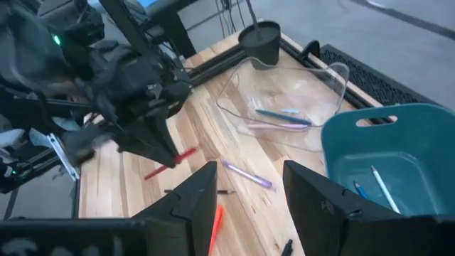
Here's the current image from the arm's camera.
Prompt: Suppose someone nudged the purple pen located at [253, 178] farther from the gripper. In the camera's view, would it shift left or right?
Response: Right.

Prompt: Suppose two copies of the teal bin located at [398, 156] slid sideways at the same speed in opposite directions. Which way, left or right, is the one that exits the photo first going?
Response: Right.

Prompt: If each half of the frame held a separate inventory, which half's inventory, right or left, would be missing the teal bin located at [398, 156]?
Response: Left.

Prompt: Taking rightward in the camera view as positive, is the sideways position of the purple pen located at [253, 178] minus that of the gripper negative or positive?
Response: Positive.

